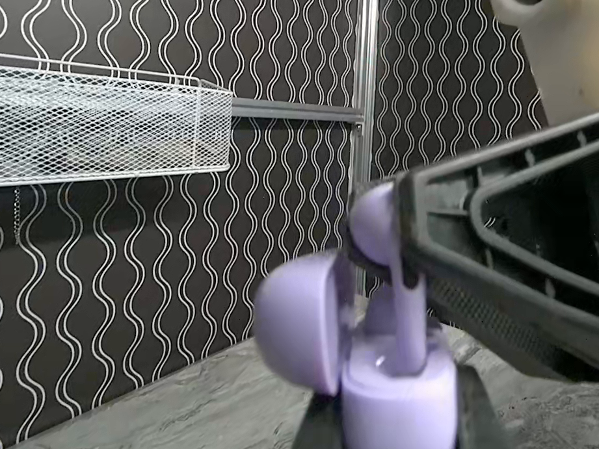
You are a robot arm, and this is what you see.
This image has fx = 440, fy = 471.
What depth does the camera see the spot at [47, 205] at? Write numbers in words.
Six hundred sixty-four millimetres
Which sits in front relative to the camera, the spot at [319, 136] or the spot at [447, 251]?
The spot at [447, 251]
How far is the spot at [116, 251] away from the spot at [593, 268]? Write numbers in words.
Seven hundred thirteen millimetres
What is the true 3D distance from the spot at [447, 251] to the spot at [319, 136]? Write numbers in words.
Nine hundred twenty millimetres
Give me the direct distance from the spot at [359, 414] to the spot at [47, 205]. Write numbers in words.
Six hundred seventy-three millimetres
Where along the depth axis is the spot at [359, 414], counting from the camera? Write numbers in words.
Seventy-five millimetres
